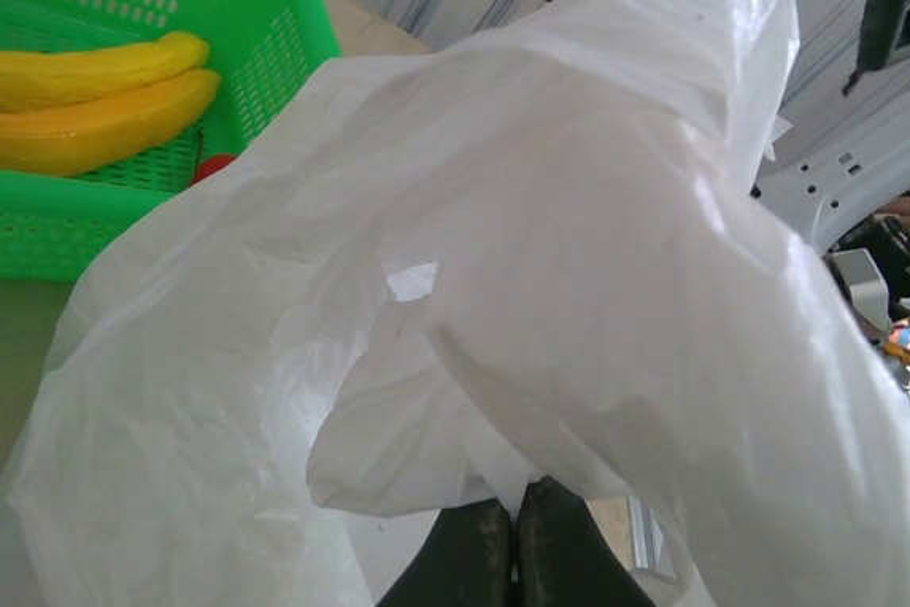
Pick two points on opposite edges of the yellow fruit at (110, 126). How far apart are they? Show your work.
Actual size ≈ 3.2 cm
Opposite edges: (104, 99), (118, 159)
Size in pixels = √((118 - 104)² + (159 - 99)²) = 62 px
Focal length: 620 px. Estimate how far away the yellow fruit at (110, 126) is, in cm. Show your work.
Distance from the camera = focal length · actual size / size in pixels = 620 · 3.2 / 62 = 32.0 cm
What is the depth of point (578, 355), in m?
0.080
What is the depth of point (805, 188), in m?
0.434
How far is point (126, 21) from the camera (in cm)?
39.8
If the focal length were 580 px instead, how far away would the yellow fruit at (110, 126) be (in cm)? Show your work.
Distance from the camera = focal length · actual size / size in pixels = 580 · 3.2 / 62 = 29.9 cm
